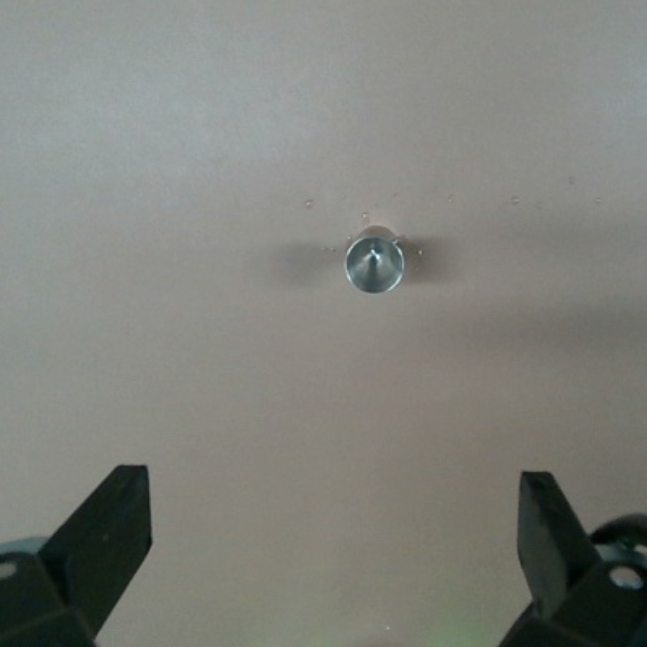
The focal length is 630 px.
(1) need to line up on the small metal cone-shaped cup seen at (375, 261), how much each way
Solution: Right: 10 mm and up: 27 mm.
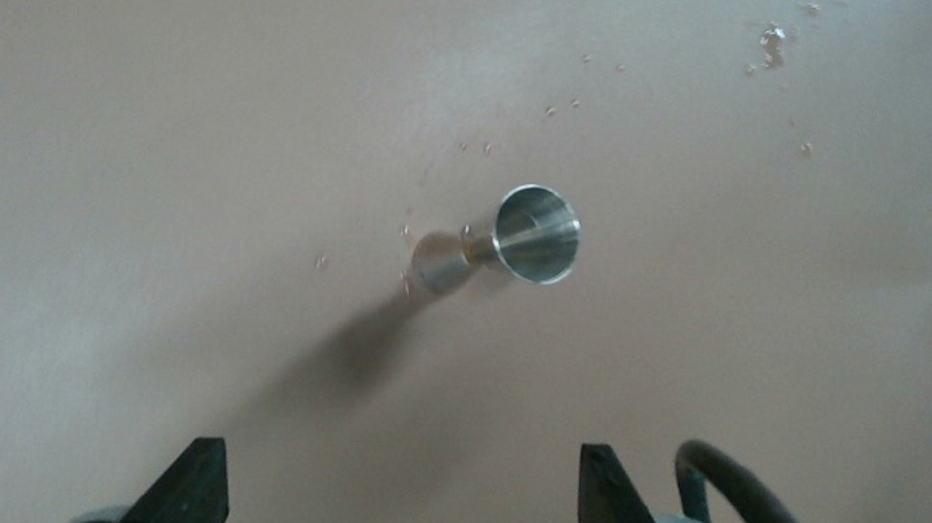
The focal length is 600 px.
(2) need to line up on the jigger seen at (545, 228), how much each way
Solution: Right: 63 mm and up: 59 mm.
